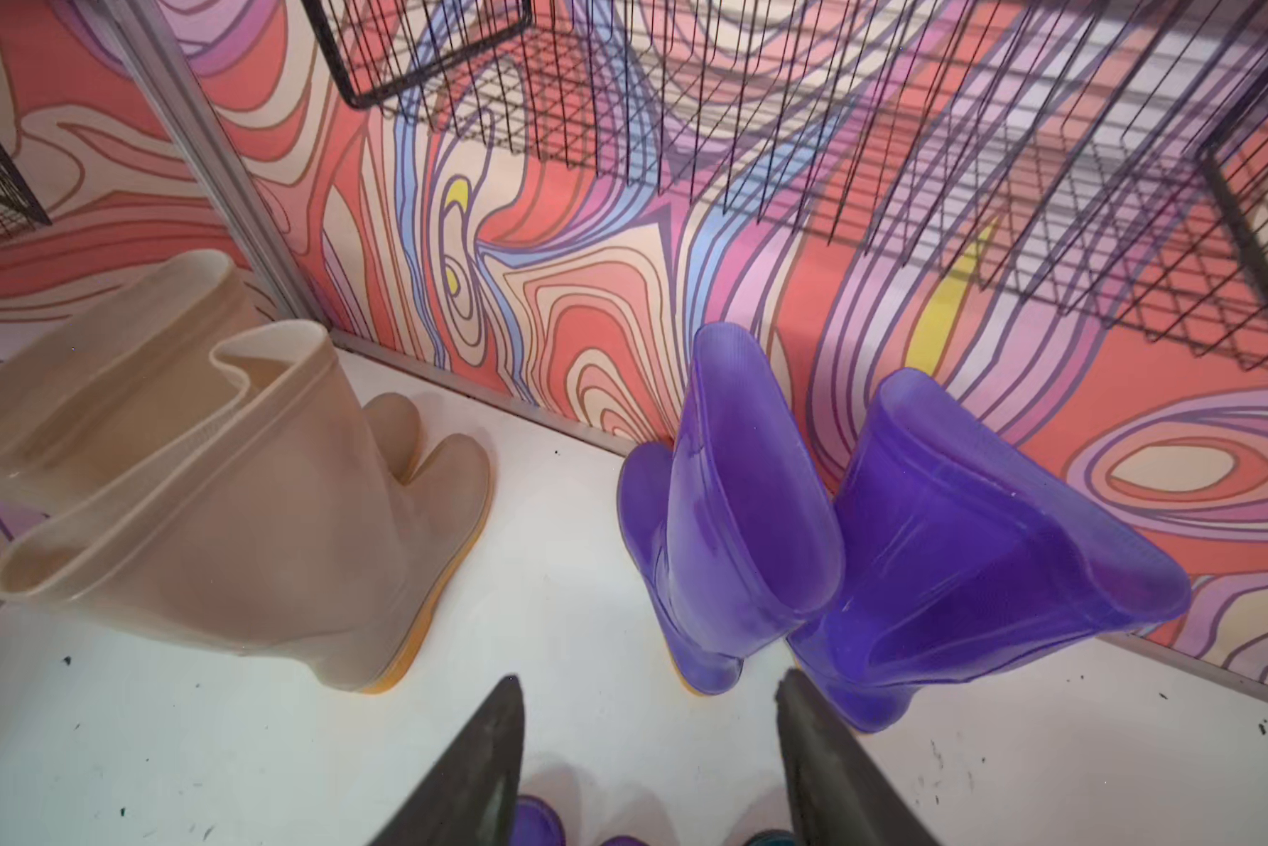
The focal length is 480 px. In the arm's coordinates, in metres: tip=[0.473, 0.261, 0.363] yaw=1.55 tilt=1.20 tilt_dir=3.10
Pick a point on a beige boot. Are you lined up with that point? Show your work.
Beige boot: pixel (261, 543)
Going straight down, the gripper lands at: (625, 837)
Gap right in the image: about -0.206 m
Gap up in the image: about 0.100 m
Image right, in the arm's axes = (cos(yaw), sin(yaw)) = (cos(1.55), sin(1.55)) = (0.021, 1.000)
Image up, in the arm's axes = (-sin(yaw), cos(yaw)) = (-1.000, 0.021)
Move = gap right * image right + gap up * image up = -0.206 * (0.021, 1.000) + 0.100 * (-1.000, 0.021) = (-0.104, -0.204) m
Target = tip + move = (0.473, 0.261) + (-0.104, -0.204) = (0.369, 0.057) m
Length of the move = sqrt((-0.104)^2 + (-0.204)^2) = 0.229 m
Lined up (within 0.02 m)? 0.229 >= 0.02, so no
